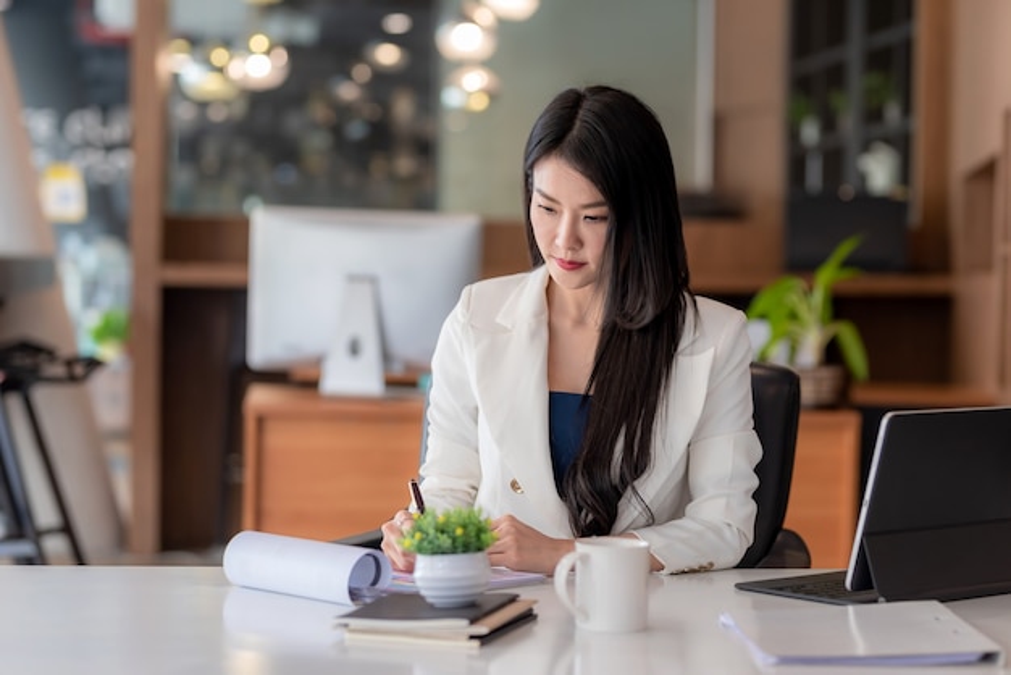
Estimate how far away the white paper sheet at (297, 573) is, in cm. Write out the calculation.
Edges: (224, 552), (390, 582)
True size ≈ 20.4 cm
Size in the image = √((390 - 224)² + (582 - 552)²) = 169 px
Focal length ≈ 1470 px
Depth = focal length × true size / size in the image = 1470 × 20.4 / 169 = 177.4 cm
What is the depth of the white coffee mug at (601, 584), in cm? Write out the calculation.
Edges: (553, 582), (648, 582)
True size ≈ 10.4 cm
Size in the image = 648 - 553 = 95 px
Depth = focal length × true size / size in the image = 1470 × 10.4 / 95 = 160.9 cm
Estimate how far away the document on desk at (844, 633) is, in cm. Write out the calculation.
Edges: (732, 633), (982, 633)
True size ≈ 26.6 cm
Size in the image = 982 - 732 = 250 px
Depth = focal length × true size / size in the image = 1470 × 26.6 / 250 = 156.4 cm
